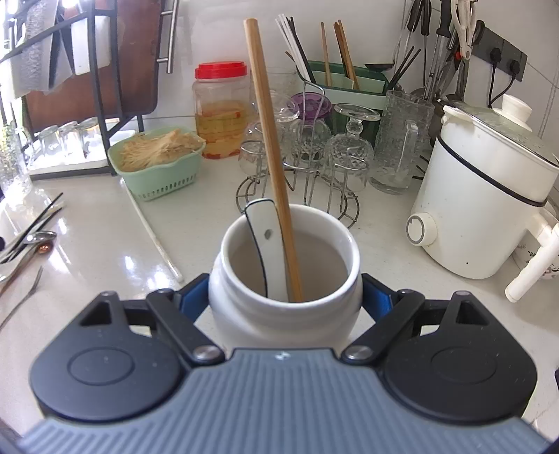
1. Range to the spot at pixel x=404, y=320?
I'd say 6.9 centimetres.
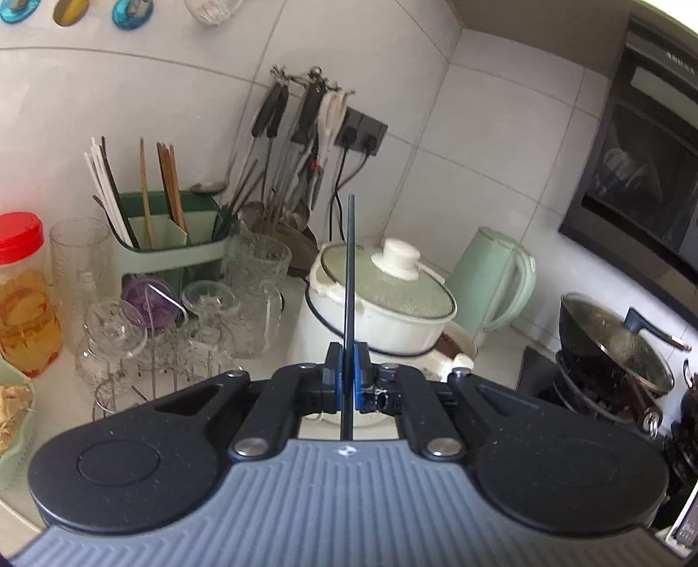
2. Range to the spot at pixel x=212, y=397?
I'd say 8.2 centimetres.
